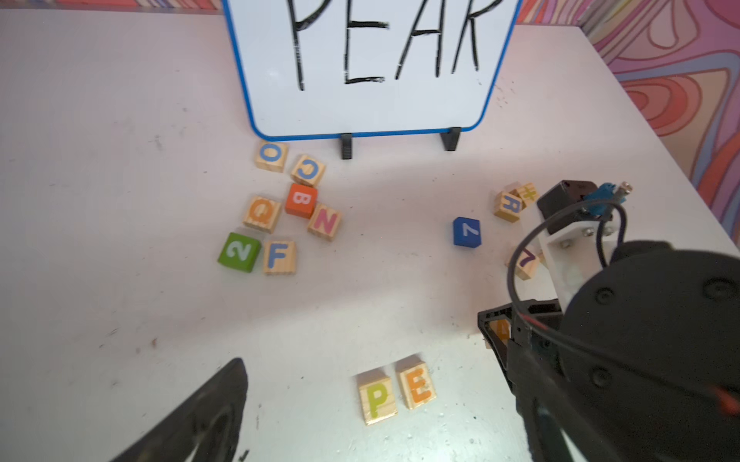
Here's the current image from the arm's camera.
[request] If tape were laid horizontally from the left edge of the picture, which would it reach using less tape, the plain blue cube at pixel (x=466, y=226) or the block at pixel (x=243, y=247)?
[reply] the block
[request] Does a tool sliding straight from the plain blue cube at pixel (x=466, y=226) to the block at pixel (x=243, y=247) move toward the image's right edge?
[reply] no
